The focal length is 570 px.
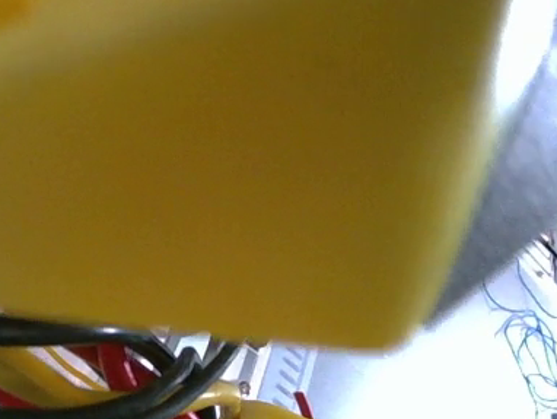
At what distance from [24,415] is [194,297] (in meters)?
0.03

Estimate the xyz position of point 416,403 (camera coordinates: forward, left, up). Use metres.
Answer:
(0.505, -0.117, -0.167)

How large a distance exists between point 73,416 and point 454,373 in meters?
0.56

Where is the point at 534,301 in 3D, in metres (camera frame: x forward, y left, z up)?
(0.758, -0.320, -0.116)

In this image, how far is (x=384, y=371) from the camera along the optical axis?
491 millimetres

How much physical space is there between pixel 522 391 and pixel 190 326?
694mm

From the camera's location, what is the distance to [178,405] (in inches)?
2.48

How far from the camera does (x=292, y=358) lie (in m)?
0.42

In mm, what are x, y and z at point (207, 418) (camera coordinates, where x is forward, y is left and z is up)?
(81, 10, -30)

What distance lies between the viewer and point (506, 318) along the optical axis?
687 mm

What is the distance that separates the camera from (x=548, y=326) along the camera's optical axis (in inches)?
29.93

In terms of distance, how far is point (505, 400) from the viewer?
0.61 metres

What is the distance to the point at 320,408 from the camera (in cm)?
42.4

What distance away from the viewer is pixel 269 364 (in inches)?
15.95

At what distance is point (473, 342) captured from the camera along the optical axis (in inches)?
24.13
